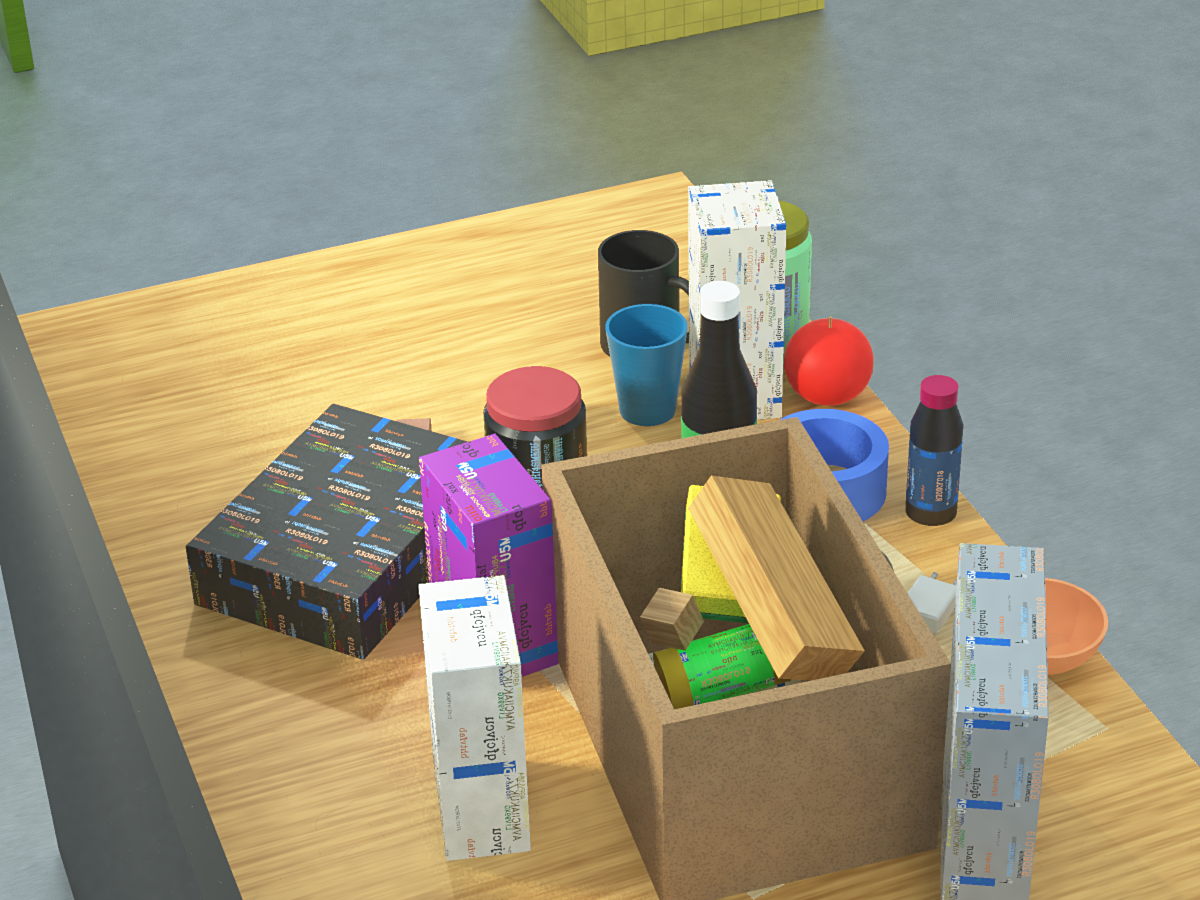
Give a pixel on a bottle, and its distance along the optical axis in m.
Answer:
(934,453), 2.025 m

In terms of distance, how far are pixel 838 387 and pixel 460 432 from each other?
330 millimetres

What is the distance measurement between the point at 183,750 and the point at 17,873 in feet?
4.331

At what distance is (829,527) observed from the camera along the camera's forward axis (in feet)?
6.016

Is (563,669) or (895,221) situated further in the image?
(895,221)

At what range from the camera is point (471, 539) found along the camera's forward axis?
183.3 cm

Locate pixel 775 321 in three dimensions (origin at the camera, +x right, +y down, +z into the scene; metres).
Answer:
(0.149, -0.109, 2.138)

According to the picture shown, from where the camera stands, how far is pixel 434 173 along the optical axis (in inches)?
155.53

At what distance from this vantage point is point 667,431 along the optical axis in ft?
7.171

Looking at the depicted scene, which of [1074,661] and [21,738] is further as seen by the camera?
[21,738]

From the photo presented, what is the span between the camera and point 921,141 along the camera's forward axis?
399.9 centimetres

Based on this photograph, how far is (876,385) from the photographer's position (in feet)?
11.299

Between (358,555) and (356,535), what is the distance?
0.085 ft

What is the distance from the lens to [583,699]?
1.867m

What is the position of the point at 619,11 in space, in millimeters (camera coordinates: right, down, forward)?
(33, -737, 4236)

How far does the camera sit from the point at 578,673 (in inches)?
73.51

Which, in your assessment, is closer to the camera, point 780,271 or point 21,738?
point 780,271

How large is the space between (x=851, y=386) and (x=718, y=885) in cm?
58.9
